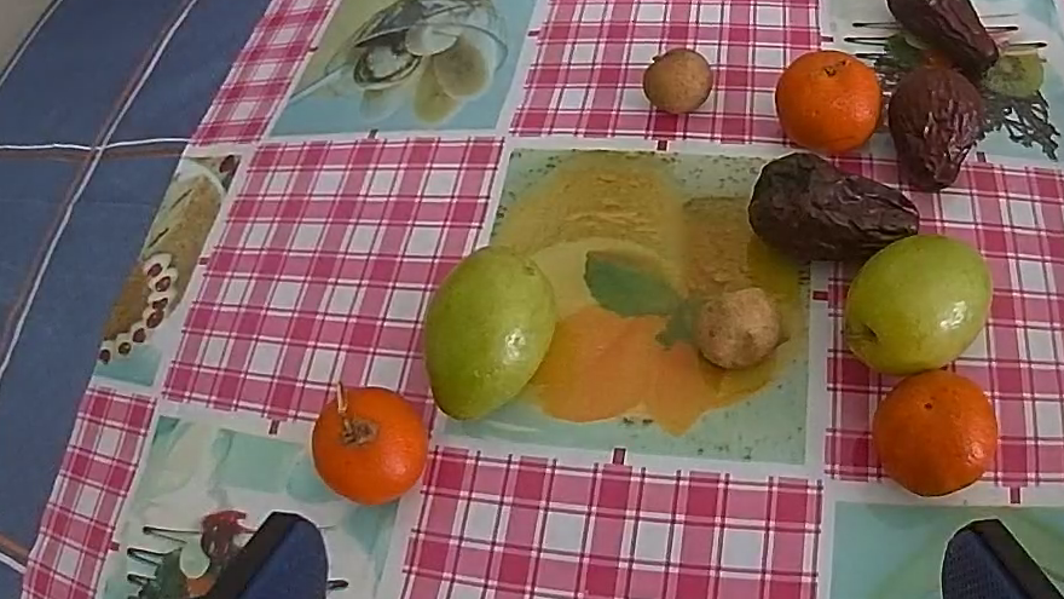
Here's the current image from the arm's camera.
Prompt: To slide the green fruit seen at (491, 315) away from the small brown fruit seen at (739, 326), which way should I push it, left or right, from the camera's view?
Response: left

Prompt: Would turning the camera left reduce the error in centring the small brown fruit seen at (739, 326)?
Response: no

